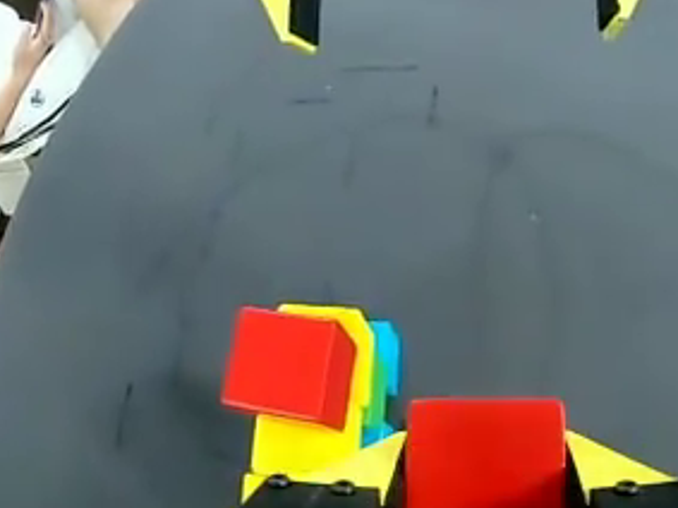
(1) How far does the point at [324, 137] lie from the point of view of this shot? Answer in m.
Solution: About 0.331 meters.
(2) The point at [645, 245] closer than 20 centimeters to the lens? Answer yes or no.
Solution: No.
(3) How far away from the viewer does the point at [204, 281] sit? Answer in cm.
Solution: About 30.1 centimeters.
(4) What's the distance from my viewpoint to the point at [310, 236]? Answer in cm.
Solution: About 29.8 centimeters.
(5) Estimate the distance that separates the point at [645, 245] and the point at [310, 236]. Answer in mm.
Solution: About 196 millimeters.
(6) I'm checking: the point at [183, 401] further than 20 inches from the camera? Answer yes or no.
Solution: No.
